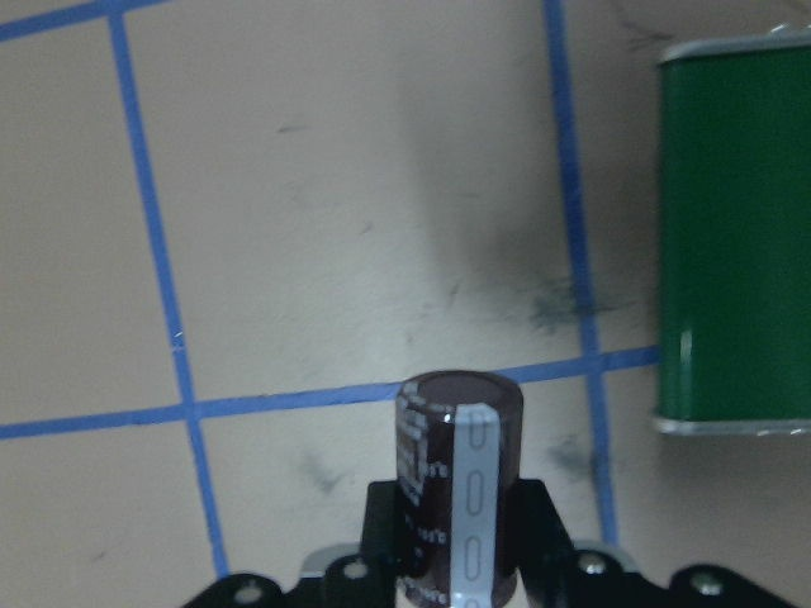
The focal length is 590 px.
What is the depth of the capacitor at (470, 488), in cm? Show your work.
Actual span ≈ 2.7 cm
Edge pixels: (399, 488), (512, 488)
Apparent span = 512 - 399 = 113 px
Distance = focal length * actual span / apparent span = 590 * 2.7 / 113 = 14.1 cm
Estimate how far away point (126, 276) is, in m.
0.352
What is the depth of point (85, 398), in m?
0.368
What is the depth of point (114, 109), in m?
0.337
